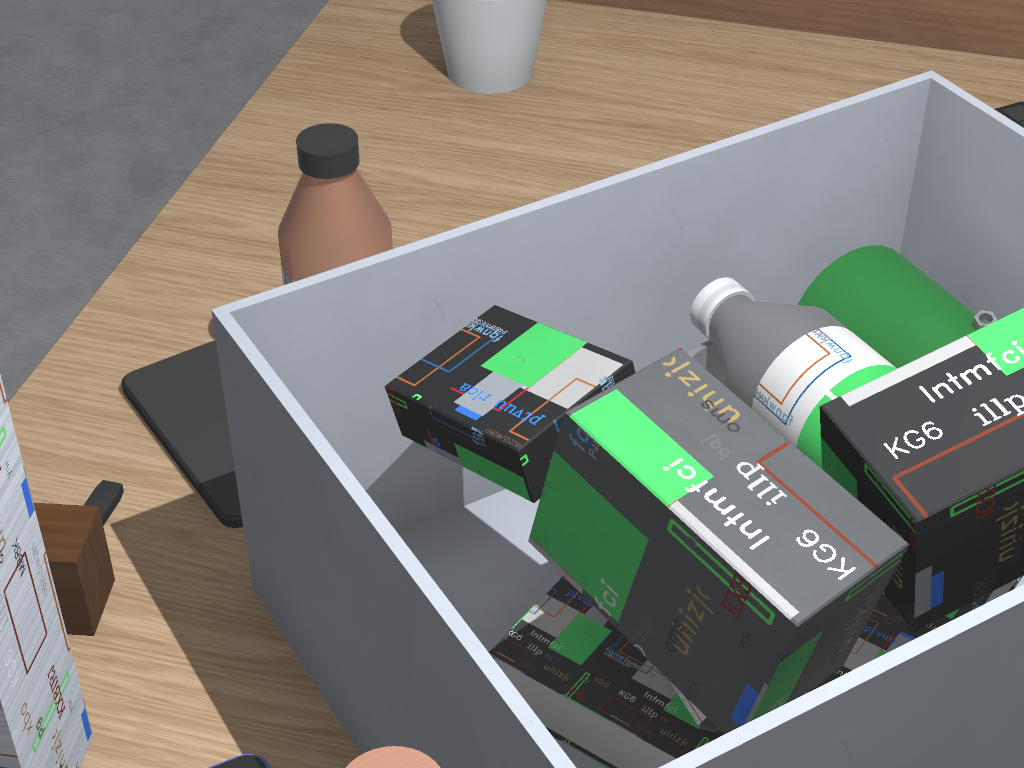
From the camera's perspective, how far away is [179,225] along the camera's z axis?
106.1 centimetres

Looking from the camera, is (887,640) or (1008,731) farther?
(887,640)

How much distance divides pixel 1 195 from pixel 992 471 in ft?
6.04

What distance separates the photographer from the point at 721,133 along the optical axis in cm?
114.5

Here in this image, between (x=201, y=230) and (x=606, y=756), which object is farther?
(x=201, y=230)

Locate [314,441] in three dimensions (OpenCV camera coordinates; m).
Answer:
(-0.076, 0.022, 0.646)

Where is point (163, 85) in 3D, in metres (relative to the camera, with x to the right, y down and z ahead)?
(-0.505, -0.432, 2.430)

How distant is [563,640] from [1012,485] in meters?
0.23

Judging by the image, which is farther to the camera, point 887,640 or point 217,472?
point 217,472

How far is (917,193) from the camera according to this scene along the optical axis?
901mm

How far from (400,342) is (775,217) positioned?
21.6cm

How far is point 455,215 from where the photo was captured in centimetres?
106.9

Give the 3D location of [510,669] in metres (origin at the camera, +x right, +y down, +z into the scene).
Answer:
(-0.001, 0.126, 0.741)

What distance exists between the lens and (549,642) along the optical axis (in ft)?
2.44

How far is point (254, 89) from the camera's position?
2.42m

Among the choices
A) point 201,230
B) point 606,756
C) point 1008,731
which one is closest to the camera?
point 1008,731

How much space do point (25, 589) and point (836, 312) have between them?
422 millimetres

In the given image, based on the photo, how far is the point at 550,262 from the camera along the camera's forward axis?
2.601ft

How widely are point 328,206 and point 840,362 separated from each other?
0.26 metres

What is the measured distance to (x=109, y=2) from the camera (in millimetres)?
2631

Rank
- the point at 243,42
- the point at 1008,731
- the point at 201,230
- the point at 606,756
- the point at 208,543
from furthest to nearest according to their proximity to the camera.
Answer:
the point at 243,42, the point at 201,230, the point at 208,543, the point at 606,756, the point at 1008,731

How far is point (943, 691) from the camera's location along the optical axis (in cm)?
58.8

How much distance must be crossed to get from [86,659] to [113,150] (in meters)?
1.61
